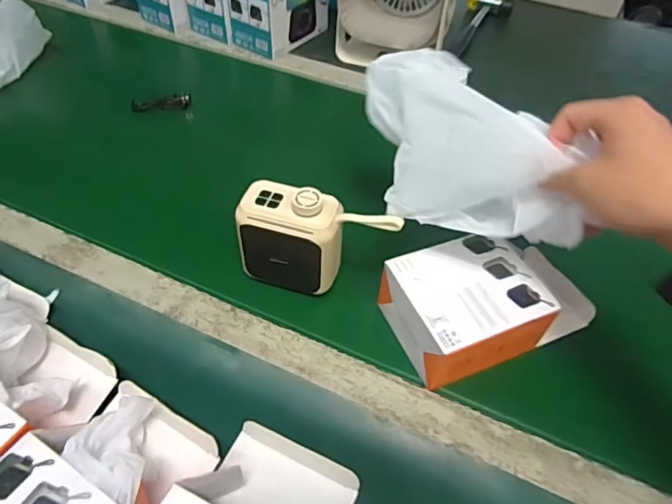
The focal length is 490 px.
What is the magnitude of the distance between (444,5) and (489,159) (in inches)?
16.30

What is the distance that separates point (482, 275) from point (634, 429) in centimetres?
18.9

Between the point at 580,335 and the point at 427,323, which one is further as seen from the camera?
the point at 580,335

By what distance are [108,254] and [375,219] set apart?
0.888 ft

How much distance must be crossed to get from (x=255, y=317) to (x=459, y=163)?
22.0 cm

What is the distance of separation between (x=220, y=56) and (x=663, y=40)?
2.579 feet

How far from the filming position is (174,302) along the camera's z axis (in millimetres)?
446

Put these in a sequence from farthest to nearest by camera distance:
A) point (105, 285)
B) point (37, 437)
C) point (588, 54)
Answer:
point (588, 54) > point (105, 285) > point (37, 437)

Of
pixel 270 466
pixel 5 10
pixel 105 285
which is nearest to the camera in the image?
pixel 270 466

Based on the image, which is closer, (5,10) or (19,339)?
(19,339)

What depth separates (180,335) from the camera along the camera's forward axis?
1.366 feet

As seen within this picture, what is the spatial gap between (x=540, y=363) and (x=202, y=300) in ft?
1.085

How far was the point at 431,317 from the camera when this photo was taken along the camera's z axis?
1.237 feet

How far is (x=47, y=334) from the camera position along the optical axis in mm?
386

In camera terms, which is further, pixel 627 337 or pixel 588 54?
pixel 588 54

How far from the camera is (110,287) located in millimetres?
451

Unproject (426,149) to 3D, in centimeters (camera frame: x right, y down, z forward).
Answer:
(6.9, -7.8, 37.3)

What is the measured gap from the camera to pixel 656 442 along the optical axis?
405 millimetres

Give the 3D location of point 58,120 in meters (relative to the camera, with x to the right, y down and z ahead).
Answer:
(-0.424, -0.200, 0.746)

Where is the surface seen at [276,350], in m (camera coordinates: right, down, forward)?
(-0.051, 0.084, 0.419)

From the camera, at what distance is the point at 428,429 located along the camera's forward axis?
0.380m

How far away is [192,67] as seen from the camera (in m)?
0.845

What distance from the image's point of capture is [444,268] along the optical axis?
0.409 meters
